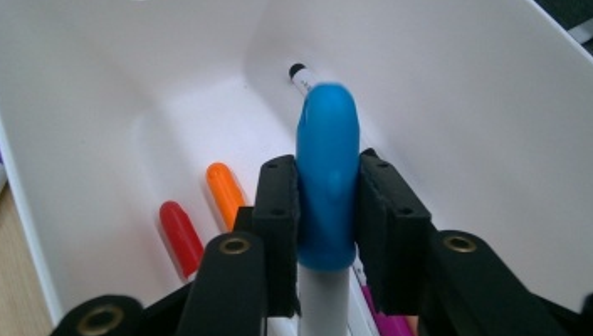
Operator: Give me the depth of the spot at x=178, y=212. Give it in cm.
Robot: It's 22.4 cm away.
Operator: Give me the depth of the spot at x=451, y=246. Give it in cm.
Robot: It's 7.2 cm away.
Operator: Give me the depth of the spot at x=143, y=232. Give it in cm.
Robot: It's 21.3 cm away.
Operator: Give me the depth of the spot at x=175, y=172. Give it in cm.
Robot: It's 24.4 cm away.
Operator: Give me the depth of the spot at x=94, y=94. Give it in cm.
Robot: It's 19.8 cm away.
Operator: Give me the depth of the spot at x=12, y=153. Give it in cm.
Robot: It's 8.9 cm away.
